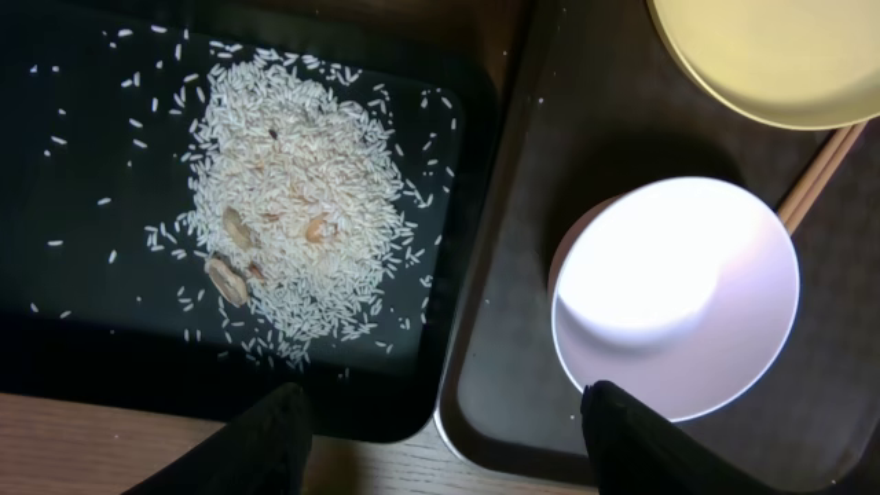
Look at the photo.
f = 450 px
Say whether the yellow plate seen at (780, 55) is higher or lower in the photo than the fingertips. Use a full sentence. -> The yellow plate seen at (780, 55) is higher in the photo.
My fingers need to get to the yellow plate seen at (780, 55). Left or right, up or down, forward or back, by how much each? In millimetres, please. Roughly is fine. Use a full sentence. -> To land the fingertips on the yellow plate, translate the gripper 176 millimetres to the right, 61 millimetres up and 180 millimetres forward.
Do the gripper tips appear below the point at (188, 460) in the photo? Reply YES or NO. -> NO.
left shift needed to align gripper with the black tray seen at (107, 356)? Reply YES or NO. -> YES.
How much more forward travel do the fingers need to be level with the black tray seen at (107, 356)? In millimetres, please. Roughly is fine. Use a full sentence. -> To be level with the black tray seen at (107, 356), the gripper must still advance 115 millimetres.
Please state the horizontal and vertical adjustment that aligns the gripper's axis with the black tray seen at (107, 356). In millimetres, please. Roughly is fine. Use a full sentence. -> The gripper should go 179 millimetres to the left and 84 millimetres down.
